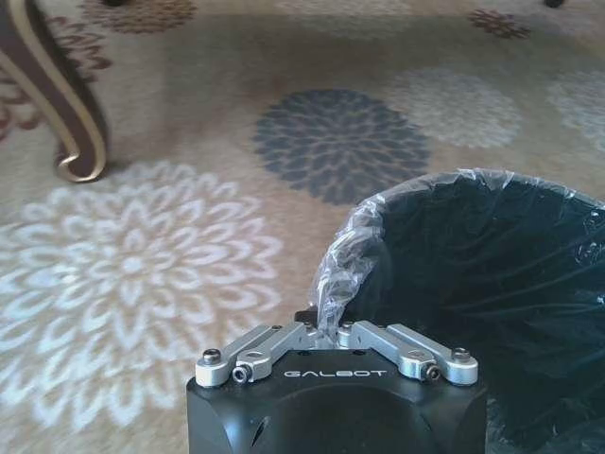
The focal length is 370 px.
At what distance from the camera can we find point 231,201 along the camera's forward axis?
2.162ft

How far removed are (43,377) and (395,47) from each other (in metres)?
1.105

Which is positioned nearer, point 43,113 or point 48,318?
point 48,318

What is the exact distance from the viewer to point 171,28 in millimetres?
1002

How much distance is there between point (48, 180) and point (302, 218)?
447mm

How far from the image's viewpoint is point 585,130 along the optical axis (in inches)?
35.87

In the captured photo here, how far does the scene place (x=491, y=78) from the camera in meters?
1.014

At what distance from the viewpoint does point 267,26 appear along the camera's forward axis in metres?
1.064

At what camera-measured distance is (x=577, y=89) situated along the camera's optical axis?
103.0 cm

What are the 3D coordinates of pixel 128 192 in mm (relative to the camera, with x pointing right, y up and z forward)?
(-307, 69, 648)

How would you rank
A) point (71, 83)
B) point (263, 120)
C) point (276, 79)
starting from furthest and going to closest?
1. point (276, 79)
2. point (263, 120)
3. point (71, 83)

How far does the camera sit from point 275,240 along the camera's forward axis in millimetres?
619

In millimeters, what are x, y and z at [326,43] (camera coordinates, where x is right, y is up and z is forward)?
(63, 531, 1042)

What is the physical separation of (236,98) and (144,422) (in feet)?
2.176

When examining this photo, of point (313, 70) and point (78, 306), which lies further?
point (313, 70)

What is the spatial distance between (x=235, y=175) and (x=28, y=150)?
382 mm

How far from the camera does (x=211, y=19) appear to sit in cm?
105.6

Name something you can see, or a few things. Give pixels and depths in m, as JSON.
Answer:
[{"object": "curved table leg", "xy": [66, 113], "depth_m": 0.547}]
